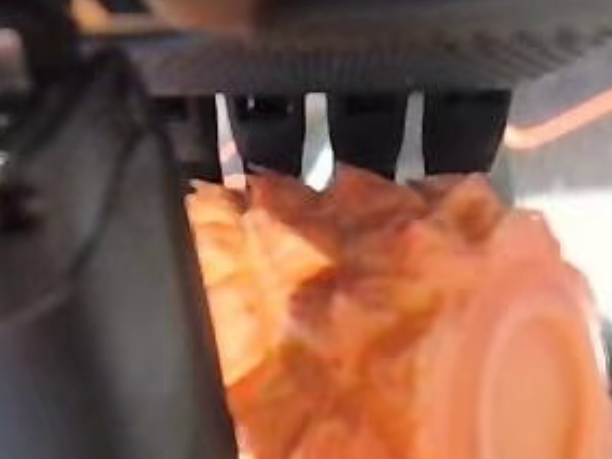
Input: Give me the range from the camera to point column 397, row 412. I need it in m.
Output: 0.083m, roughly.
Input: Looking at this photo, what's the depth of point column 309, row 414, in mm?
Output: Around 87mm.
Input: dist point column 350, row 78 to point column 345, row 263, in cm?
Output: roughly 2.8cm
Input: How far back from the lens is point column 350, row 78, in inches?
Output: I'd say 3.2in.
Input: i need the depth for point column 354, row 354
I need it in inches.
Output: The depth is 3.5in.
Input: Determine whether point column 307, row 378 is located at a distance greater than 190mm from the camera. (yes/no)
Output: No.
